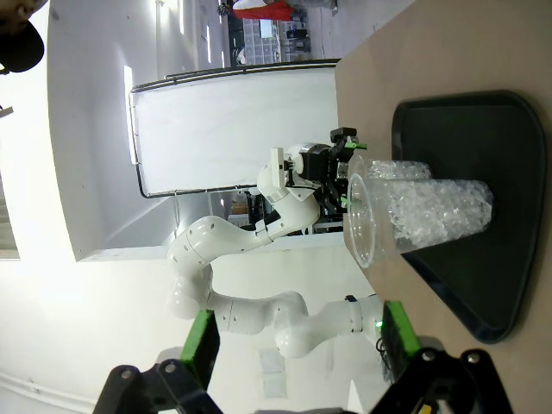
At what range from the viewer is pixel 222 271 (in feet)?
4.530

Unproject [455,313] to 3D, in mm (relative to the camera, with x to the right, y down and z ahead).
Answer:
(253, 131, 364)

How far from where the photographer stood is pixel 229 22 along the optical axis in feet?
14.982

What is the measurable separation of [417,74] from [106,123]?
87.62 inches

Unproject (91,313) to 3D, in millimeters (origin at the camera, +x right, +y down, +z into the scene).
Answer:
(-986, 532, 1491)

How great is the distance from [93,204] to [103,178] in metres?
0.250

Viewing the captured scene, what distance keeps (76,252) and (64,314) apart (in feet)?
1.248

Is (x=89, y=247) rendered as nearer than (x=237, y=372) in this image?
No

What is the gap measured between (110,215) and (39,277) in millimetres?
726

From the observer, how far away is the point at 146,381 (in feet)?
0.310

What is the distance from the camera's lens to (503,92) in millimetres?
227

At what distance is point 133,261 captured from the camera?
1.450 m

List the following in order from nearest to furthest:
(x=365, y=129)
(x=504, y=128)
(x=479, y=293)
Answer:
(x=504, y=128) < (x=479, y=293) < (x=365, y=129)

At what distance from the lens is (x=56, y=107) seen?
1.492 metres

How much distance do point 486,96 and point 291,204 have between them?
46.6cm

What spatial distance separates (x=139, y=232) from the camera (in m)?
2.449

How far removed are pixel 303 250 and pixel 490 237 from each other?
1088 mm

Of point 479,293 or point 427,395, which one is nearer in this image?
point 427,395

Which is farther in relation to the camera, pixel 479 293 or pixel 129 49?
pixel 129 49

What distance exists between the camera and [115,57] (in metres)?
2.122

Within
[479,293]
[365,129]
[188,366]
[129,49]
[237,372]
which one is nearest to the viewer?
[188,366]

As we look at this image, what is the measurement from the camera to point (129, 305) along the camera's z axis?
1.481m

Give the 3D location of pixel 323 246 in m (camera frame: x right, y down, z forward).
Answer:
(0.233, 0.129, 1.376)
